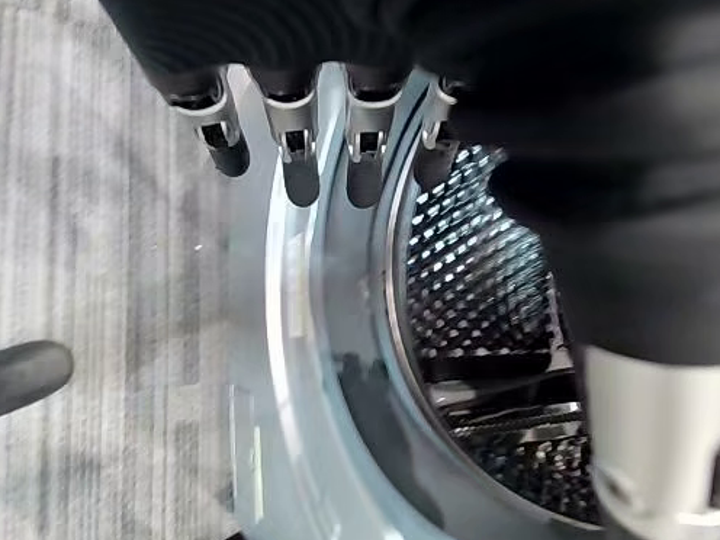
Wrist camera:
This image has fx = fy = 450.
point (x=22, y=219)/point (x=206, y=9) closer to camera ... point (x=206, y=9)
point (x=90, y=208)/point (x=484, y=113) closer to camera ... point (x=484, y=113)
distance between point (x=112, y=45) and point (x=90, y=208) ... 20.0 cm
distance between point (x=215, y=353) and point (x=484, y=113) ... 55.9 cm
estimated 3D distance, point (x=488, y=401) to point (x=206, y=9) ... 52.3 cm
